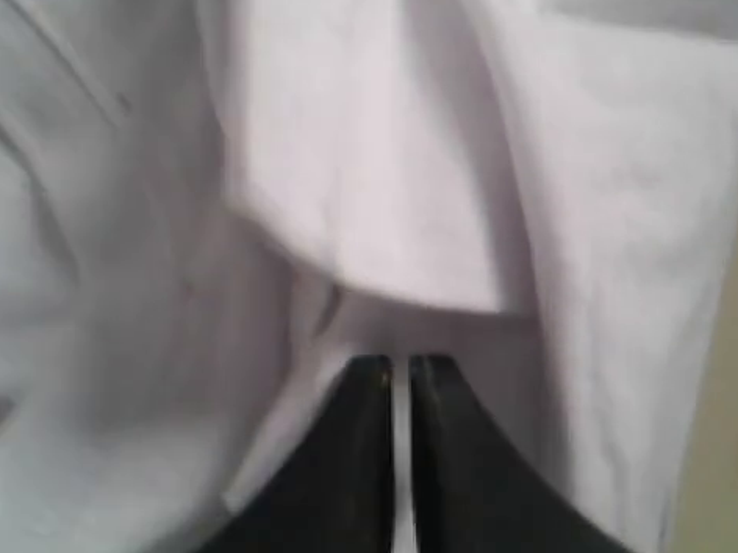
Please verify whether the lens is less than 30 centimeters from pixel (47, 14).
yes
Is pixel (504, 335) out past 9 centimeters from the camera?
yes
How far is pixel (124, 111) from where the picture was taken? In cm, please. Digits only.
14.9
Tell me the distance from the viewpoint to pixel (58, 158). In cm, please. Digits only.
14.7
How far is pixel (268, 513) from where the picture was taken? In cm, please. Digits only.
8.1
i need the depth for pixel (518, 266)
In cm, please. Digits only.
13.4
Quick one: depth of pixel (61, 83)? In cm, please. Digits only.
14.5
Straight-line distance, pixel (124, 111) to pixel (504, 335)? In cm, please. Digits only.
8.2
